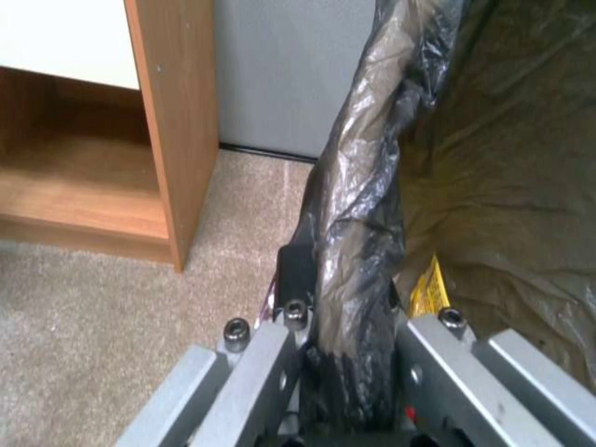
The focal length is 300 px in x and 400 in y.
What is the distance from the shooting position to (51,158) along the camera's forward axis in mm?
608

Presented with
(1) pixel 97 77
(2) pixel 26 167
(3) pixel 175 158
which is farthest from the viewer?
(2) pixel 26 167

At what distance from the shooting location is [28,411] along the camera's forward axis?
43.0 centimetres

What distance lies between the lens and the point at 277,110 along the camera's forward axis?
729mm

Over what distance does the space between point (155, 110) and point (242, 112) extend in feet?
1.182

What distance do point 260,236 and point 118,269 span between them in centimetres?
27.4

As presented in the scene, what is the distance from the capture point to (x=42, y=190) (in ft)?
1.835

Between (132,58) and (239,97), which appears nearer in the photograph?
(132,58)

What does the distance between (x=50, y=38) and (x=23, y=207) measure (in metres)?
0.335

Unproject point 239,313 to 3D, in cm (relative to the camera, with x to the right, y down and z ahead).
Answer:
(-10.5, 11.8, 55.8)

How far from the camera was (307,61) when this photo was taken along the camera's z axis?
0.654m

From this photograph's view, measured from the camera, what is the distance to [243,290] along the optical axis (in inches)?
23.06

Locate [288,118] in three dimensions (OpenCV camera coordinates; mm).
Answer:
(-22, -194, 741)

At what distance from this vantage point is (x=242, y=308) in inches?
22.19

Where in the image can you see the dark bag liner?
[354,205]

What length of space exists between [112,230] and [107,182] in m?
0.105

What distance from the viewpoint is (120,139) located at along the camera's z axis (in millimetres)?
670

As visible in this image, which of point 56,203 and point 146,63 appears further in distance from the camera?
point 56,203
